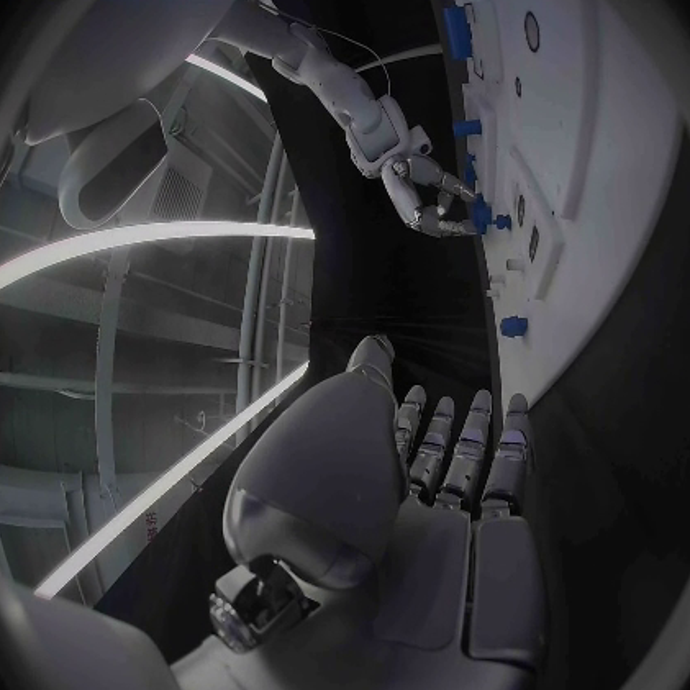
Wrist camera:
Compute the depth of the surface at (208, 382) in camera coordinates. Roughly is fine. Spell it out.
two hundred twenty-five centimetres
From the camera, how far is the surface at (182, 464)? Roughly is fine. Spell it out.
one hundred nineteen centimetres
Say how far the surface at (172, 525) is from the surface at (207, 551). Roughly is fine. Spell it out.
twenty-one centimetres
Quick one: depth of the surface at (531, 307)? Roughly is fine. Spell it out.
thirteen centimetres
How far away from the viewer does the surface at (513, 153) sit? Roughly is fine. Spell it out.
eleven centimetres
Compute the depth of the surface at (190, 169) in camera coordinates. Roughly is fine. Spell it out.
two hundred seven centimetres
